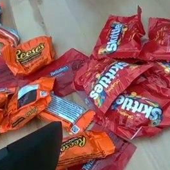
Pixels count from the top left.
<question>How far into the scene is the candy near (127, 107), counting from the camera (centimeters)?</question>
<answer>Roughly 20.9 cm</answer>
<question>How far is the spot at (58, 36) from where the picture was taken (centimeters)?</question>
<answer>Roughly 32.3 cm</answer>
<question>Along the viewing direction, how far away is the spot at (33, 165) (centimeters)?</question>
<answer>Roughly 7.5 cm</answer>
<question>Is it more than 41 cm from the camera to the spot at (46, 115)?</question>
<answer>No</answer>
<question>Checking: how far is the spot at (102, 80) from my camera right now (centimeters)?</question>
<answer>Roughly 22.6 cm</answer>
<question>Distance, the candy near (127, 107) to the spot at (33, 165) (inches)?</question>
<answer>Roughly 5.8 in</answer>
